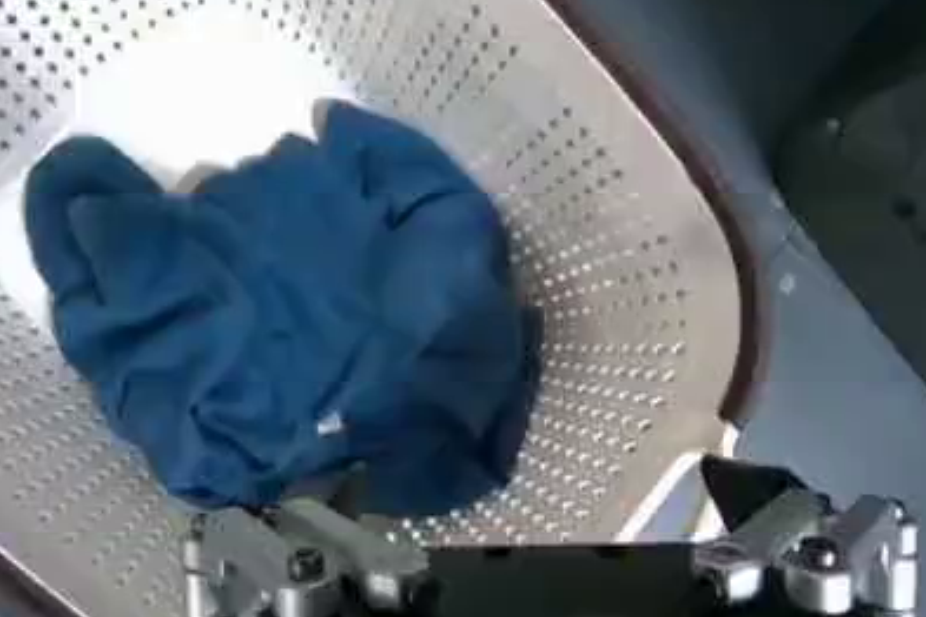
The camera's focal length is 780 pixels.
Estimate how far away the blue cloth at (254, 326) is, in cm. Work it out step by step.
Real size ≈ 20.6 cm
Edges: (64, 353), (516, 290)
Size in the image = √((516 − 64)² + (353 − 290)²) = 456 px
Depth = focal length × real size ÷ size in the image = 780 × 20.6 ÷ 456 = 35.2 cm
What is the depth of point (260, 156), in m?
0.380
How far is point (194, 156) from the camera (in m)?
0.381
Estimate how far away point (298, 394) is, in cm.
35.8
